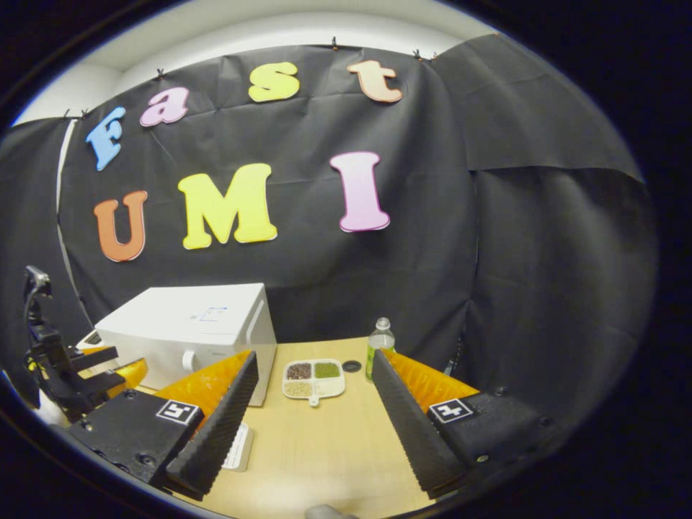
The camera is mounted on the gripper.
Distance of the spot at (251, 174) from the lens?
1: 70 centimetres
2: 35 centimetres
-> 1
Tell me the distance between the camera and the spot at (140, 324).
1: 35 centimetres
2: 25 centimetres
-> 1
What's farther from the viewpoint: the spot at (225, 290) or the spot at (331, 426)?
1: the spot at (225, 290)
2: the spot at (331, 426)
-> 1
